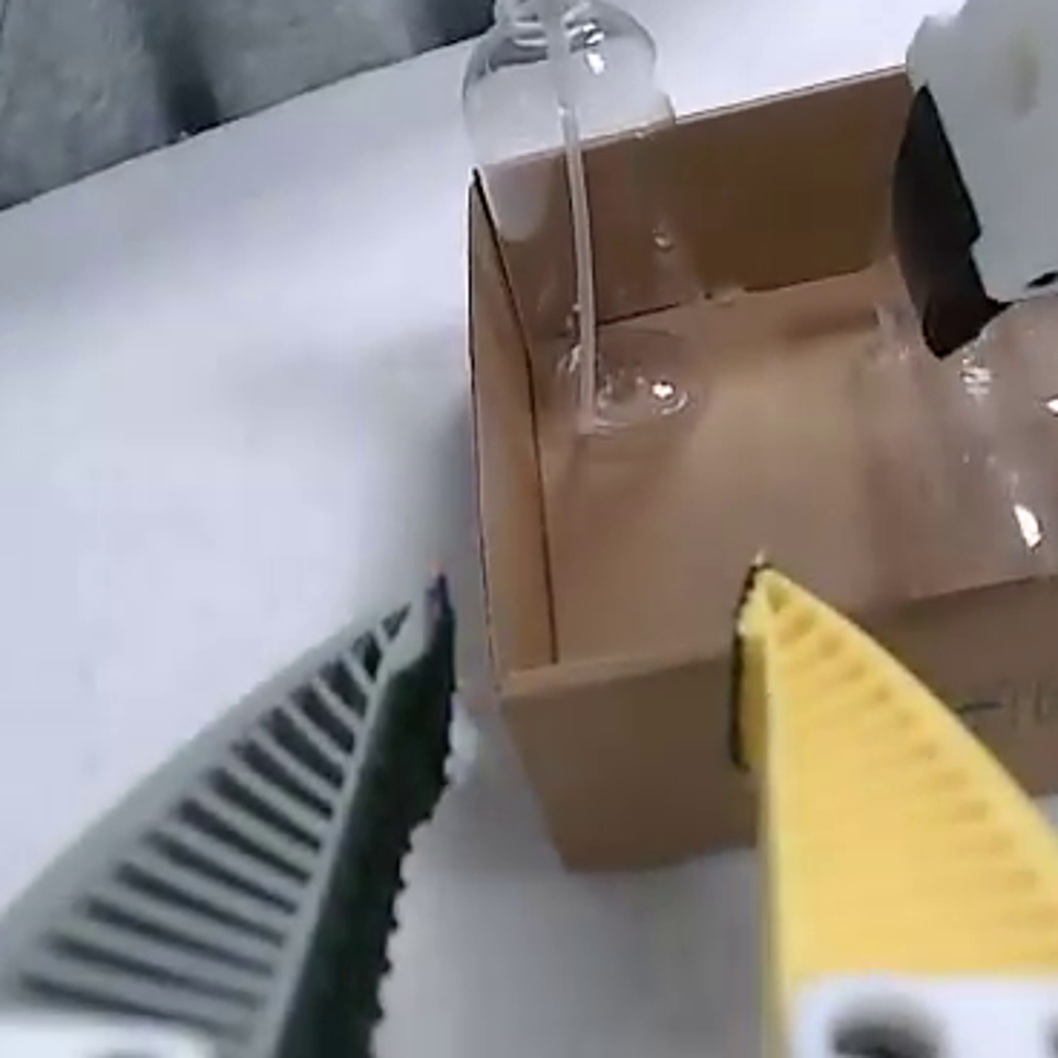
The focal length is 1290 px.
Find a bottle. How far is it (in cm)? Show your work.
Position in the image: (559, 76)
Endpoints: (465, 101), (653, 49)
Size in the image = sqrt((653 - 465)^2 + (101 - 49)^2) = 195 px
Actual size: about 4.0 cm
Distance from the camera = focal length * actual size / size in the image = 1290 * 4.0 / 195 = 26.5 cm
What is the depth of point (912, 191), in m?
0.198
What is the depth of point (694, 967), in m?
0.209
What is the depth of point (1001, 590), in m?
0.185
